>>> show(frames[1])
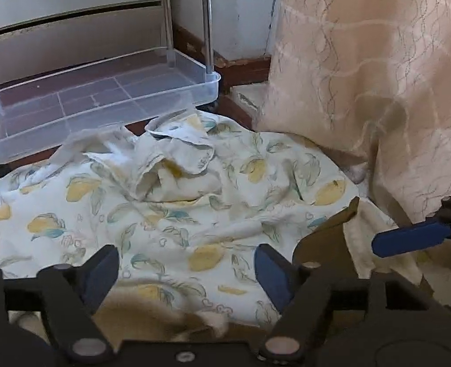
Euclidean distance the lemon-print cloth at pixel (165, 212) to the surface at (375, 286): 28 cm.
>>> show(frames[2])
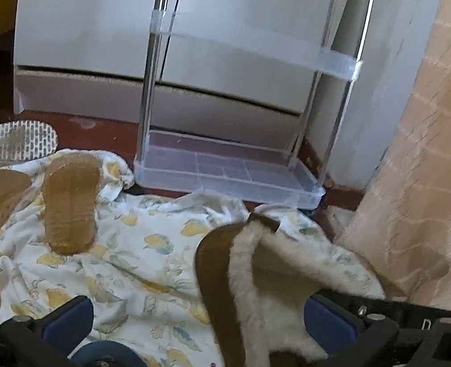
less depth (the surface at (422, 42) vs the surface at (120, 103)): The surface at (422, 42).
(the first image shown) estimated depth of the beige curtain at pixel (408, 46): 34 cm.
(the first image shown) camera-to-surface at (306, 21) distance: 29 cm.
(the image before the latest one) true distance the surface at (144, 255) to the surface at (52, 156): 19 cm.
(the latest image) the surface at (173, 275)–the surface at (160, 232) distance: 8 cm.
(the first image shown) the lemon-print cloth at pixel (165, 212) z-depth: 35 cm.
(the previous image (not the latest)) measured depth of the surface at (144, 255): 31 cm.
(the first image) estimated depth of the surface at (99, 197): 34 cm.
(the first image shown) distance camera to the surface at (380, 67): 36 cm.
